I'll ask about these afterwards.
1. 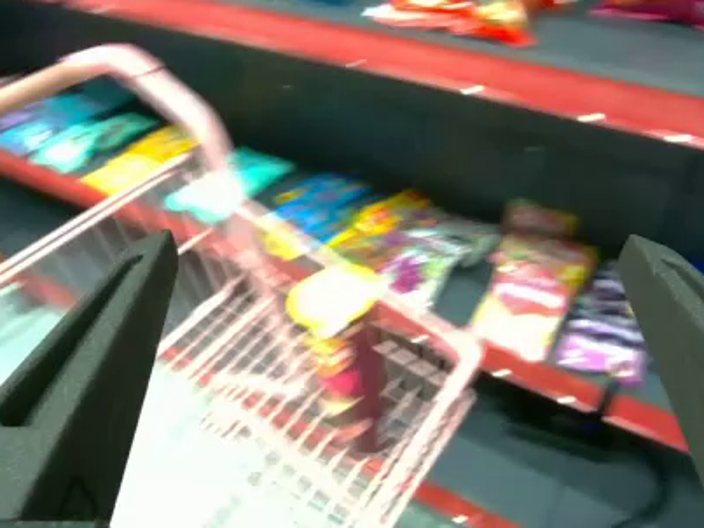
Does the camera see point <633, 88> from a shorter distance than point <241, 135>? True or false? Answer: true
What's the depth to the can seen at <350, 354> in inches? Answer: 19.0
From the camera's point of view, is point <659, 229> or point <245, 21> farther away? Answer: point <659, 229>
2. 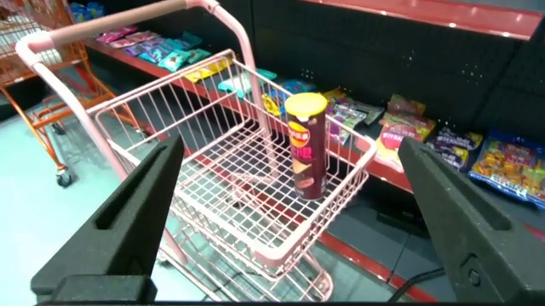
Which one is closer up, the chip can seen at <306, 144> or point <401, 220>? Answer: chip can seen at <306, 144>
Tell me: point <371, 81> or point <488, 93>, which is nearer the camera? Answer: point <488, 93>
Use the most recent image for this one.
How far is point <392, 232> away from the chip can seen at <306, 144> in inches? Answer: 28.8
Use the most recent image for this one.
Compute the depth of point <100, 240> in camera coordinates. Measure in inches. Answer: 2.8
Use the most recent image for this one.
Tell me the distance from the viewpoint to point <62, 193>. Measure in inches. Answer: 51.1
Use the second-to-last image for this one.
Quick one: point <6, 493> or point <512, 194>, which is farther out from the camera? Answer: point <512, 194>
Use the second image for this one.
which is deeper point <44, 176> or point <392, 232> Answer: point <44, 176>
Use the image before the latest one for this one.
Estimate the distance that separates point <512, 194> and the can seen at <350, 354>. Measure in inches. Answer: 23.1
